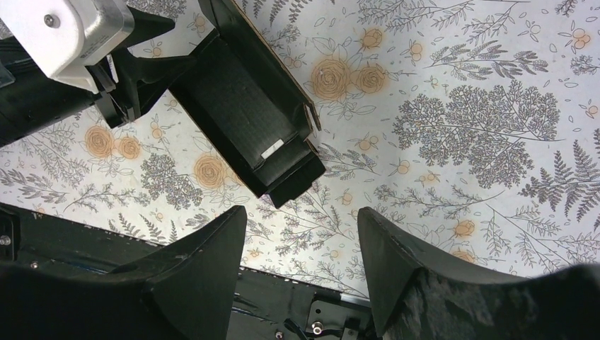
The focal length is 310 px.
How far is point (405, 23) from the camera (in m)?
0.297
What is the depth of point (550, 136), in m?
0.297
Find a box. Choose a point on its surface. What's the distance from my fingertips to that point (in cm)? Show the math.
Where the fingertips would meet: pixel (301, 211), depth ≈ 14.9 cm
Box: pixel (240, 95), depth ≈ 33.5 cm
Ahead = object depth - fingertip depth = 33.5 - 14.9 = 18.6 cm
Right of the fingertips ≈ -6.7 cm
Down from the fingertips ≈ -10.4 cm
Distance = √(ahead² + right² + down²) = √(18.6² + (-6.7)² + (-10.4)²) = 22.3 cm
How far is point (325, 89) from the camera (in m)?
0.321
